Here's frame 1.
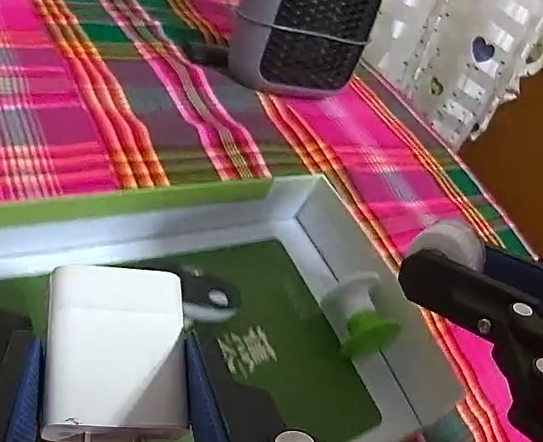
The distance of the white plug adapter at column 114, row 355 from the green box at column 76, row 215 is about 12.1 cm.
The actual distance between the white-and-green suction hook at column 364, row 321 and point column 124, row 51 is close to 26.8 cm.
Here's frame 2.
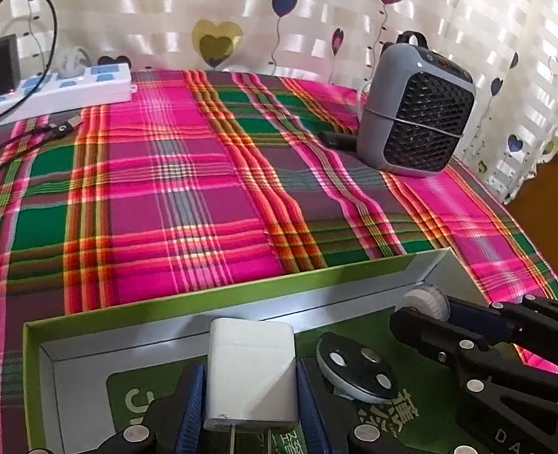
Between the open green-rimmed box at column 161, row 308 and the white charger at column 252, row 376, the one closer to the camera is the white charger.
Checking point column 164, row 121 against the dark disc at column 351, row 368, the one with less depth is the dark disc at column 351, row 368.
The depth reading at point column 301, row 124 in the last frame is 35.9 cm.
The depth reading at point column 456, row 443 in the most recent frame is 13.7 cm.
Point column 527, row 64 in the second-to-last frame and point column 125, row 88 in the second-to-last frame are 89.2 cm apart.
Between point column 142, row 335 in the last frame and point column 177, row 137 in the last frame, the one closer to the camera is point column 142, row 335 in the last frame.
